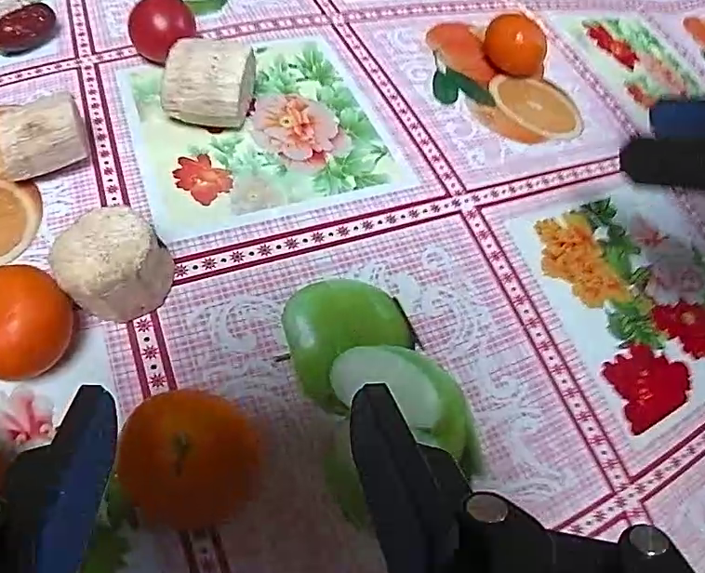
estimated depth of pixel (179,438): 12.3 cm
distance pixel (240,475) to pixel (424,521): 6.0 cm
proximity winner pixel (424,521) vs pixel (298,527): pixel (424,521)
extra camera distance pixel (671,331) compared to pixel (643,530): 12.3 cm
